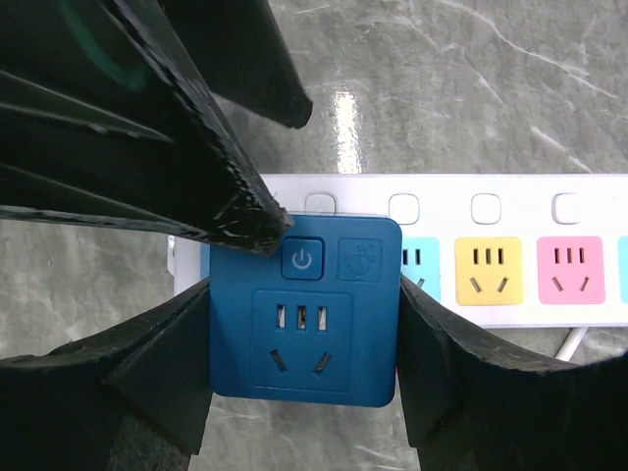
the spot at pixel (391, 238) camera distance	11 cm
depth of the spot at pixel (575, 26)	24 cm
farther one between the spot at pixel (458, 261) and the spot at pixel (343, 302)	the spot at pixel (458, 261)
the spot at pixel (598, 209) z distance from camera	19 cm
estimated depth of the spot at pixel (453, 178)	20 cm
viewer distance to the spot at pixel (131, 137)	7 cm
